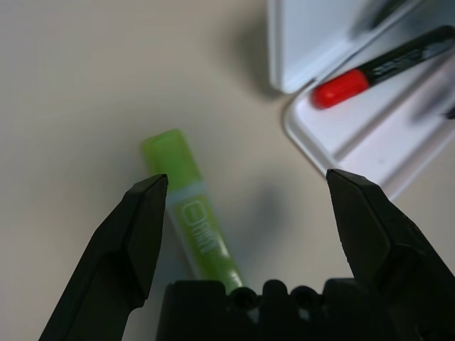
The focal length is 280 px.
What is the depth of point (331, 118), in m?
0.192
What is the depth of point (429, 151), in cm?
20.1
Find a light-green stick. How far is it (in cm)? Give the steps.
Position in the image: (191, 213)
Endpoints: (173, 222), (211, 206)
Apparent size = √((211 − 173)² + (222 − 206)²) = 41 px
Actual size ≈ 2.3 cm
Depth = focal length × actual size / apparent size = 280 × 2.3 / 41 = 15.7 cm
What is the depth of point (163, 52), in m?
0.181
